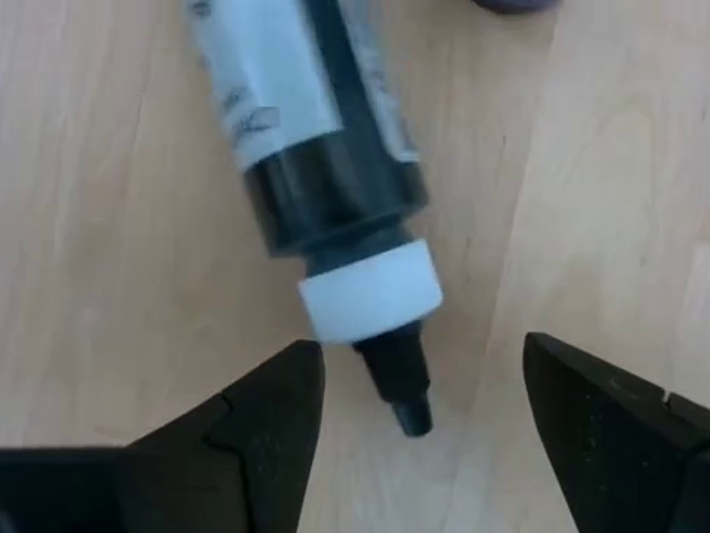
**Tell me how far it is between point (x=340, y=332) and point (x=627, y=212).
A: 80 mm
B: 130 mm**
A: 80 mm

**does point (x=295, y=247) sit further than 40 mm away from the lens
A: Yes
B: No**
A: Yes

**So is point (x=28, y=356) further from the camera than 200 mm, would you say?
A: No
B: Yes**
A: No

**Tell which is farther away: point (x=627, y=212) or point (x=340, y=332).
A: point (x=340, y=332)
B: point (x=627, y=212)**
B: point (x=627, y=212)

